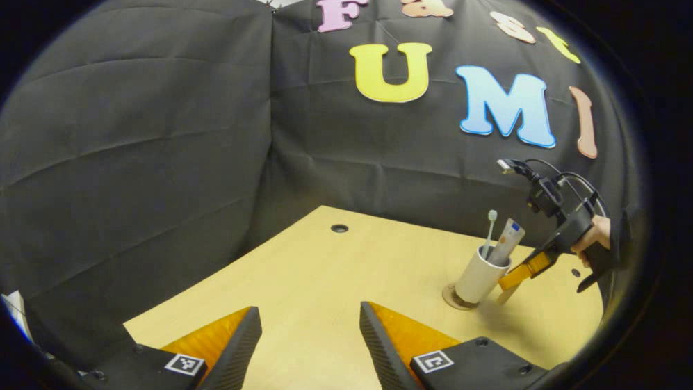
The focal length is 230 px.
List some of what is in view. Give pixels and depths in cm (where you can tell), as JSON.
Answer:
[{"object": "round wooden coaster", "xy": [450, 297], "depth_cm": 43.1}, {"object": "light wooden table", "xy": [316, 279], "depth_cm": 49.5}, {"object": "pale green toothbrush", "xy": [491, 218]}, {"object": "white cup", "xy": [477, 279], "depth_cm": 38.1}]

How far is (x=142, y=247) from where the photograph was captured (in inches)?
21.73

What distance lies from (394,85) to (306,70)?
1.515ft

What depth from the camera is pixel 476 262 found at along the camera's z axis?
0.392 m

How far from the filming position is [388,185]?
91.9 cm

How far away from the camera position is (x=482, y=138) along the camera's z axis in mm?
712

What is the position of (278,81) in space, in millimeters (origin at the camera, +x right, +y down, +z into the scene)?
(-341, -710, 1026)

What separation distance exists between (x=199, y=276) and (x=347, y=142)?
39.41 inches

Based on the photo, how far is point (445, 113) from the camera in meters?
0.756

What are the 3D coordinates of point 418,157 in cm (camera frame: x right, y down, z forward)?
(29.0, -16.9, 84.2)

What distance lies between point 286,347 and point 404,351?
321 mm

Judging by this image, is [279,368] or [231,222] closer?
[279,368]

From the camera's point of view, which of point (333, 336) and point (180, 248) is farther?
point (180, 248)

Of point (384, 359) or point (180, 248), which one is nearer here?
point (384, 359)

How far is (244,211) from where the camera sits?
1.041 m

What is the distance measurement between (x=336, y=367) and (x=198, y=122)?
0.996 meters

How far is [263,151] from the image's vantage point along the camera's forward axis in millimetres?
1081

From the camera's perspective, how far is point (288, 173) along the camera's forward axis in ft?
3.681
